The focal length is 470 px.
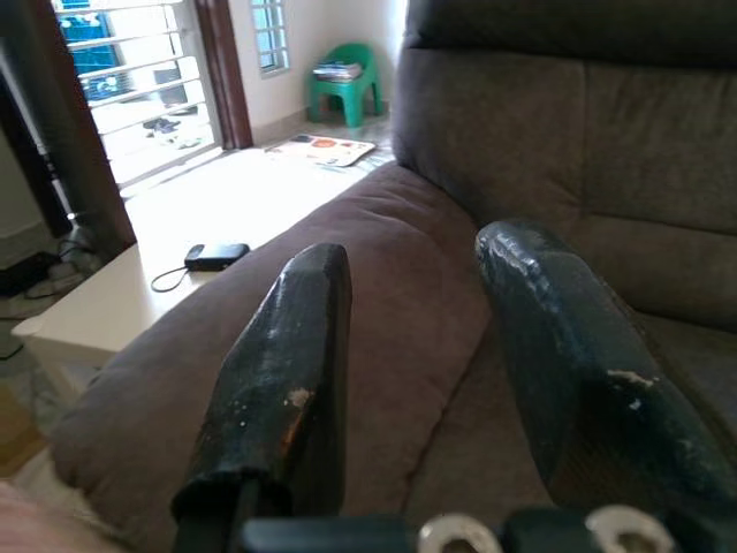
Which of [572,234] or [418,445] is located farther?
[572,234]

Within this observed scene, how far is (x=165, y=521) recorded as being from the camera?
0.989 feet

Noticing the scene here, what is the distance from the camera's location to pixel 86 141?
0.90m

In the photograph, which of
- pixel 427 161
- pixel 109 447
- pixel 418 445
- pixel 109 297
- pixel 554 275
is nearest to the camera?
pixel 554 275

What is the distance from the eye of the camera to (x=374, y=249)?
53.1 cm

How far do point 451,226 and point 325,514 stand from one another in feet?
1.92

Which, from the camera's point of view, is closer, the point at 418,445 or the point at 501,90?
the point at 418,445

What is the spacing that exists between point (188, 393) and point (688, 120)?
631mm

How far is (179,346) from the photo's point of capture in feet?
1.25

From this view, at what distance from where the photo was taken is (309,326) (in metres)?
0.06

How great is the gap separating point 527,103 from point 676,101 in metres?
0.17

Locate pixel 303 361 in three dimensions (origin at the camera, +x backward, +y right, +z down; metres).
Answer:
(-0.061, -0.008, 0.013)

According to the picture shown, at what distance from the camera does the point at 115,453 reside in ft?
1.04

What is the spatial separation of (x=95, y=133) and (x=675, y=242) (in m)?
1.01

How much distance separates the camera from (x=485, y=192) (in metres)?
0.65

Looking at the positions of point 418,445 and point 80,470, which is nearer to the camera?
point 80,470

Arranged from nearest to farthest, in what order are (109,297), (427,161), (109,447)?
(109,447), (427,161), (109,297)

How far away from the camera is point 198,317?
16.23 inches

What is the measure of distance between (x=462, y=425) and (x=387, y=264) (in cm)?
18.7

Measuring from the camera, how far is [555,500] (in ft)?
0.24

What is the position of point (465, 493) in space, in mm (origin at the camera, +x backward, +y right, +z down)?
(-405, 88, 203)

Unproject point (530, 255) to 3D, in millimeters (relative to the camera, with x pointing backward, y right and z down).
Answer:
(-75, 27, -2)

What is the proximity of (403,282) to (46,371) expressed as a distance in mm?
736
